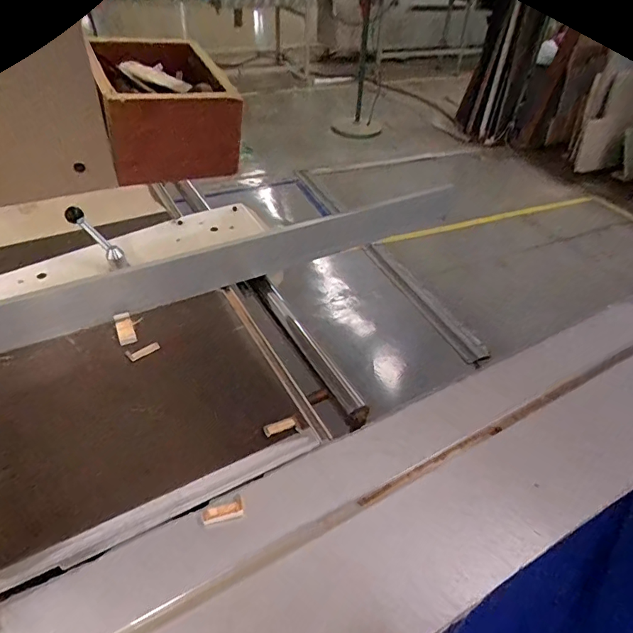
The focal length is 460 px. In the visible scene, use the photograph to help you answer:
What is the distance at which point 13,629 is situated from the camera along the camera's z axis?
0.47 m

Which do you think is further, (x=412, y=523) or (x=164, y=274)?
(x=164, y=274)

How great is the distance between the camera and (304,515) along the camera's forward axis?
59.5 centimetres

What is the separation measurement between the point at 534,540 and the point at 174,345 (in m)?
0.60

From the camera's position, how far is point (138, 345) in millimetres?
769

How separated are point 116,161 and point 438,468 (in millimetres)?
550

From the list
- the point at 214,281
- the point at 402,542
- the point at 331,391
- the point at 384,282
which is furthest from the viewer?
the point at 384,282

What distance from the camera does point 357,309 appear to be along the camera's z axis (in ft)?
7.58

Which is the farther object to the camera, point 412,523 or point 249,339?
point 249,339

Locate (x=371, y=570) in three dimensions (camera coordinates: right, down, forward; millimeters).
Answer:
(66, 306, 551)

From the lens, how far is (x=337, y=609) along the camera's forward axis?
1.702 feet

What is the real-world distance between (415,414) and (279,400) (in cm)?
21.1

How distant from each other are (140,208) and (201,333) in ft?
1.47

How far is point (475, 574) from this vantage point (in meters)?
0.54

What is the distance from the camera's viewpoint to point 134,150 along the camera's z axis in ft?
1.15

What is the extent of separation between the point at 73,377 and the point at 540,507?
27.99 inches

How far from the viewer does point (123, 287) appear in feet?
2.68

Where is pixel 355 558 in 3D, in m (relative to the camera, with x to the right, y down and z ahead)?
(0.047, 0.296, 0.560)

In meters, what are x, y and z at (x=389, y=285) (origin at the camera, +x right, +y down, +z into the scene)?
(0.351, -0.149, 2.210)

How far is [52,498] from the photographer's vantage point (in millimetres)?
585

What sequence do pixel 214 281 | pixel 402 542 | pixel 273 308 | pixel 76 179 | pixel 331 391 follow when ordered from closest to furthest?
pixel 76 179
pixel 402 542
pixel 331 391
pixel 273 308
pixel 214 281

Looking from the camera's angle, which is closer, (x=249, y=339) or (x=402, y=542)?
(x=402, y=542)

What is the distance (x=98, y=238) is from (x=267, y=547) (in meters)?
0.59
